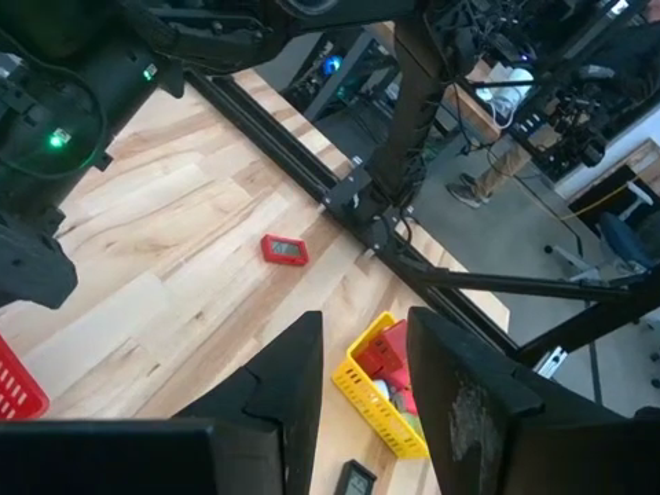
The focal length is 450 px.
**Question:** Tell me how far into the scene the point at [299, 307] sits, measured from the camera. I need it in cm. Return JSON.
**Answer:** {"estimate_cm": 57.6}

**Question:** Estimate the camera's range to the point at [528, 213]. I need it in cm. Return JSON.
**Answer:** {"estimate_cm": 392.5}

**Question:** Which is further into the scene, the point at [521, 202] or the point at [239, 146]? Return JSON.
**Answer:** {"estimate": "point at [521, 202]"}

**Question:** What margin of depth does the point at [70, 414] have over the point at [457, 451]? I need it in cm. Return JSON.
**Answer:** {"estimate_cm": 27.9}

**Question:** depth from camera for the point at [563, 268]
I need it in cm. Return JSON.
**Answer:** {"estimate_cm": 358.9}

